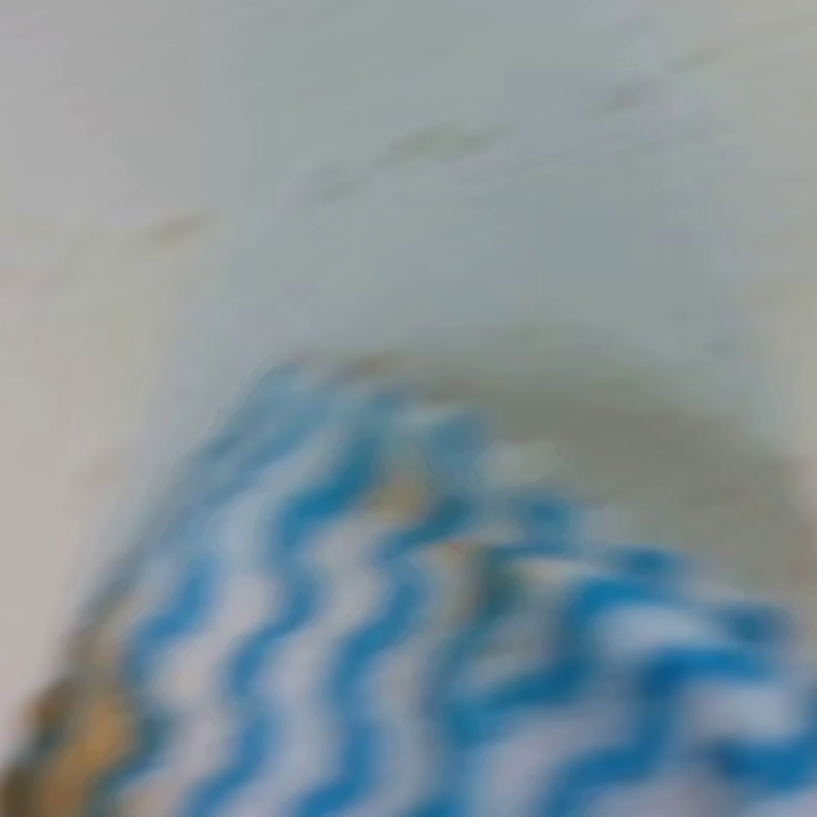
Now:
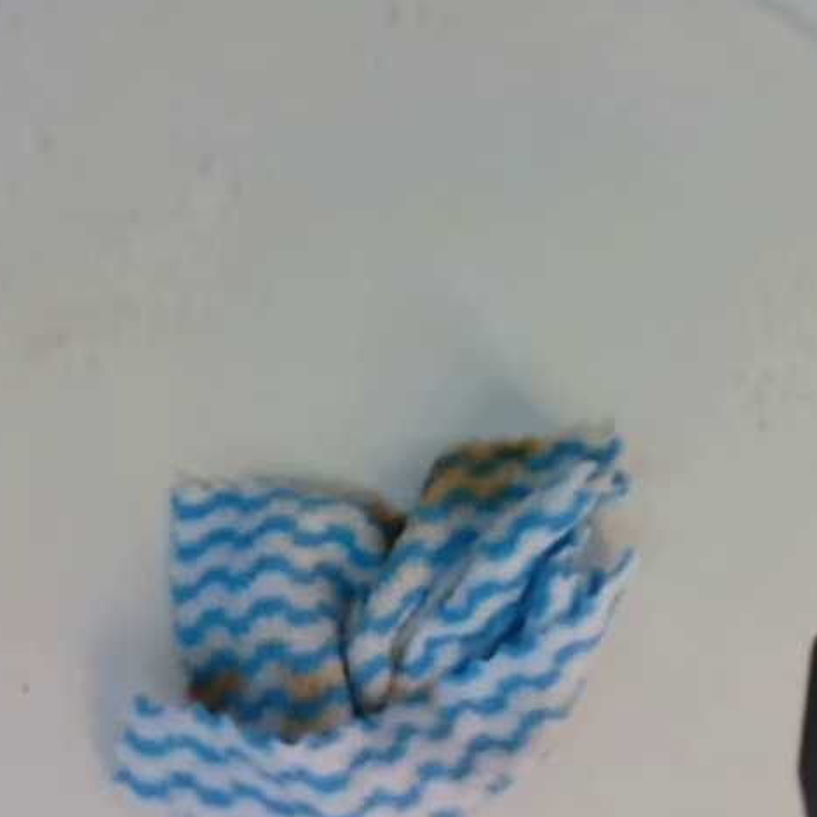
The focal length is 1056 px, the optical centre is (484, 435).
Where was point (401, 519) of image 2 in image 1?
out of view
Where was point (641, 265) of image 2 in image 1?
out of view
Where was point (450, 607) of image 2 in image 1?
out of view
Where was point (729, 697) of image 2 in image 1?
out of view
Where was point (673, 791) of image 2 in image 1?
out of view
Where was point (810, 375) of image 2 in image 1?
out of view
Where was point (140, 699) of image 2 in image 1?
out of view
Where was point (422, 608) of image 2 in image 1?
out of view
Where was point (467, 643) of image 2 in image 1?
out of view
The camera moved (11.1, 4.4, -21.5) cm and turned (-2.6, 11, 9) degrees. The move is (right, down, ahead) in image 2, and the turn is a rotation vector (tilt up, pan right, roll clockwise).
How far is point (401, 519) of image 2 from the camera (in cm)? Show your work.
In image 1: out of view, so can't triangulate
Estimated depth: about 39.0 cm
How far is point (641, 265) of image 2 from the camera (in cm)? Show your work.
In image 1: out of view, so can't triangulate
Estimated depth: about 41.3 cm
